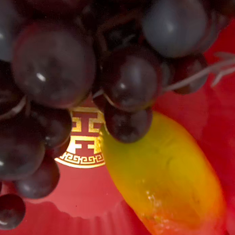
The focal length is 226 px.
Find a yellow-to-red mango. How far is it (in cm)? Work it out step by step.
Pixel: (165, 181)
Edge pixels: (128, 204), (204, 154)
Apparent size = sqrt((204 - 128)**2 + (204 - 154)**2) = 91 px
True size ~ 3.9 cm
Distance = focal length * true size / apparent size = 226 * 3.9 / 91 = 9.7 cm
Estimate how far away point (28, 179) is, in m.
0.08
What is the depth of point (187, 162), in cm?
9.2
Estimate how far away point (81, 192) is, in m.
0.14
